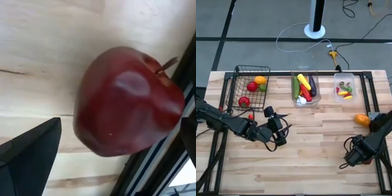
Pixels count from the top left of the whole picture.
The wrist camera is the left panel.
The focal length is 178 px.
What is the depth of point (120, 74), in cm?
9.3
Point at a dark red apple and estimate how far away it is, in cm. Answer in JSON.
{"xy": [126, 103], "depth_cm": 9.4}
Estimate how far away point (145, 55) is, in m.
0.12
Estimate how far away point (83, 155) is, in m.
0.19
